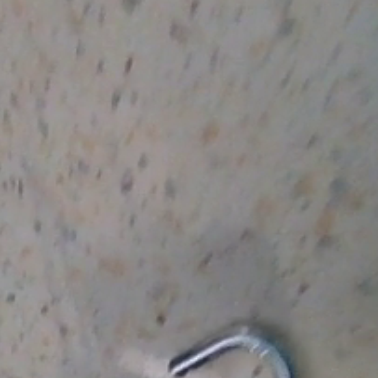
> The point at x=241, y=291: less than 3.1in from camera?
No
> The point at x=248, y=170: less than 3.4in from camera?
No
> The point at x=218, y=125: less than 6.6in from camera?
Yes
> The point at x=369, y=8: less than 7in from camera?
Yes
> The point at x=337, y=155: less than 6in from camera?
Yes
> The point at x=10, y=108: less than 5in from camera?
No
